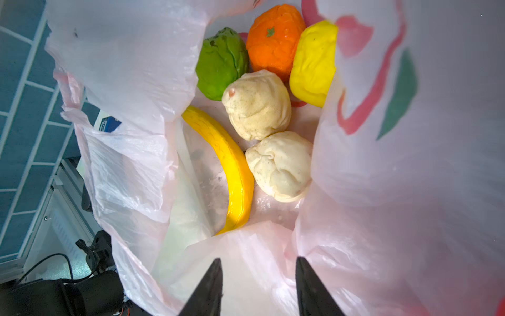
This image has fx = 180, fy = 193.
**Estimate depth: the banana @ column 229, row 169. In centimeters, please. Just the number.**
20.7

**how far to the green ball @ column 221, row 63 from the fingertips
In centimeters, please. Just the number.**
17.8

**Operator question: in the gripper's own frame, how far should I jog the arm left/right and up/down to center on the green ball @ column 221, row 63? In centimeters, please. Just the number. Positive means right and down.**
-3.4, -9.2

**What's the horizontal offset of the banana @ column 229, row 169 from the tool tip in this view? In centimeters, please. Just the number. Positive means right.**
-2.8

